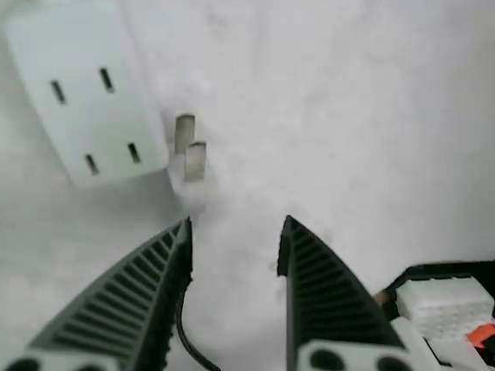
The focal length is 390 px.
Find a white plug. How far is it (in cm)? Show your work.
Pixel: (70, 42)
Edge pixels: (28, 95), (134, 54)
Apparent size = sqrt((134 - 28)^2 + (95 - 54)^2) = 114 px
Real size ≈ 3.0 cm
Distance from the camera = focal length * real size / apparent size = 390 * 3.0 / 114 = 10.3 cm
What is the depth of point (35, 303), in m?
0.170
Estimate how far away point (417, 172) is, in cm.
16.9
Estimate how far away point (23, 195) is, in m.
0.132
